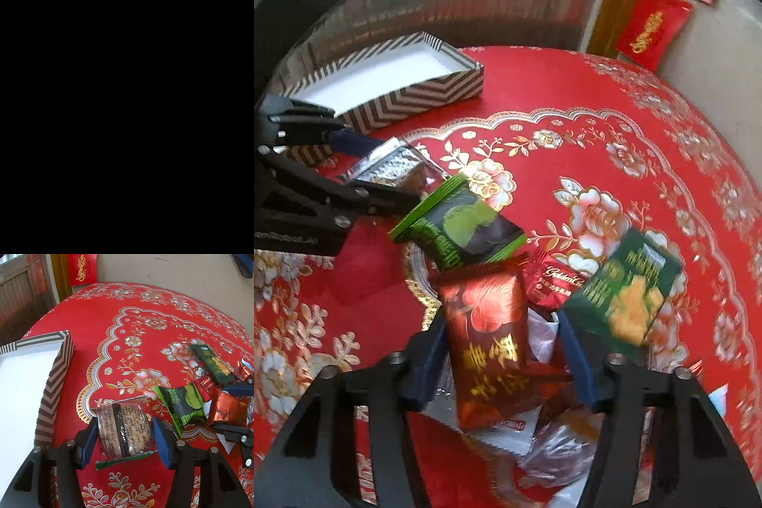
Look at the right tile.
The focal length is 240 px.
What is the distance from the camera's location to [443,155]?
0.179 metres

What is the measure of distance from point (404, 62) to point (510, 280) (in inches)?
14.45

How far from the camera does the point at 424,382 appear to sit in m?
0.068

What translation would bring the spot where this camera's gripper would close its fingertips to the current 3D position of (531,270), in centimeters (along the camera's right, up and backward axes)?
(1.5, 2.7, -1.9)

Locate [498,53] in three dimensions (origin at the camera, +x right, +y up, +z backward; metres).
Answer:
(-0.014, 0.314, -0.282)

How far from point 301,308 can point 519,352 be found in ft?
0.503

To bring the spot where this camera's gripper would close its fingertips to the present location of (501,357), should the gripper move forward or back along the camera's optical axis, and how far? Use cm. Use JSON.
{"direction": "back", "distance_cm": 4.5}

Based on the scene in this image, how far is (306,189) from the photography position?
8.1 centimetres

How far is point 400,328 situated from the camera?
0.127 metres

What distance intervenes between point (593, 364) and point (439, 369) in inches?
2.30

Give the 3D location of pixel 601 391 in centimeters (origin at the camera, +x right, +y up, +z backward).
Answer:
(3.0, -4.3, -6.3)

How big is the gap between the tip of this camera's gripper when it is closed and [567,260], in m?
0.057

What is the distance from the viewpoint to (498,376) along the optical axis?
8.2 centimetres

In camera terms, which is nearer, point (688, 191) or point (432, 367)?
point (432, 367)

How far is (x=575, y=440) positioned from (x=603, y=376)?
0.153ft

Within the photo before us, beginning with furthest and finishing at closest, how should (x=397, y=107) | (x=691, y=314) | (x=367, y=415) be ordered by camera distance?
1. (x=397, y=107)
2. (x=691, y=314)
3. (x=367, y=415)

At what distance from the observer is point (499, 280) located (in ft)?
0.343

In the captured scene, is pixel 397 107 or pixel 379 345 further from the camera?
pixel 397 107

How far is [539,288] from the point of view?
0.139m

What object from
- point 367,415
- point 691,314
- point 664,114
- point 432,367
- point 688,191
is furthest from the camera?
point 664,114

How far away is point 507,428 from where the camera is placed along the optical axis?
9.3 cm

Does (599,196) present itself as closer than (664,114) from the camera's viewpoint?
Yes

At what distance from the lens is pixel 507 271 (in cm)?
10.8

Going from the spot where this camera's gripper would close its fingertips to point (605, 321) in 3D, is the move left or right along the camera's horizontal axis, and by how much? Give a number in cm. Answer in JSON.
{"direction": "right", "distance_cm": 5.3}

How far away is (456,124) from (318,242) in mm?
168

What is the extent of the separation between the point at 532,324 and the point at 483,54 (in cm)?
38.2

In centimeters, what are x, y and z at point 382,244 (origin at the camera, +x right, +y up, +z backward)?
(-8.4, 0.7, -14.5)
